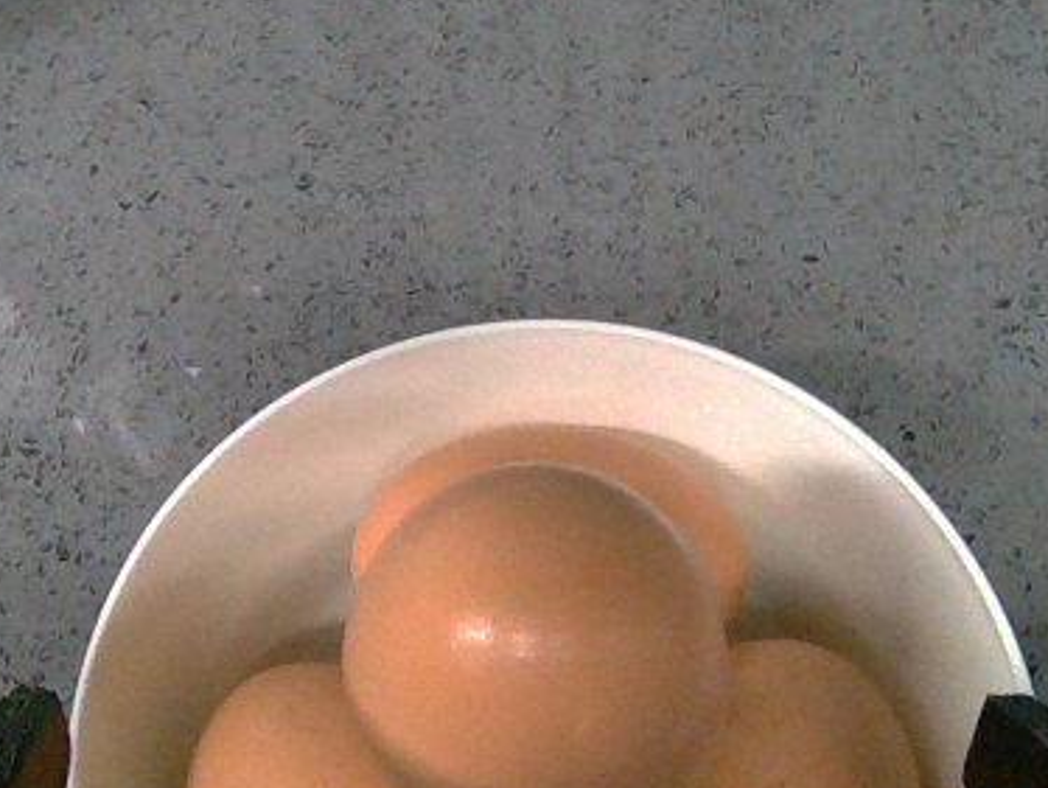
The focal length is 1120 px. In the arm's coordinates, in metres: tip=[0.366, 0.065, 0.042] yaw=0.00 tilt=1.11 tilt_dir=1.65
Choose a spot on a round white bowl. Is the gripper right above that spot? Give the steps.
Round white bowl: pixel (231, 584)
Spot straight below the gripper: (500, 756)
Gap right in the image ≈ -0.040 m
Gap up in the image ≈ 0.038 m
Image right, in the arm's axes = (cos(yaw), sin(yaw)) = (cos(0.00), sin(0.00)) = (1.000, 0.000)
Image up, in the arm's axes = (-sin(yaw), cos(yaw)) = (0.000, 1.000)
Move = gap right * image right + gap up * image up = -0.040 * (1.000, 0.000) + 0.038 * (0.000, 1.000) = (-0.040, 0.038) m
Target = tip + move = (0.366, 0.065) + (-0.040, 0.038) = (0.326, 0.103) m
Distance to move = sqrt((-0.040)^2 + 0.038^2) = 0.055 m
Lined up (within 0.02 m)? 0.055 >= 0.02, so no
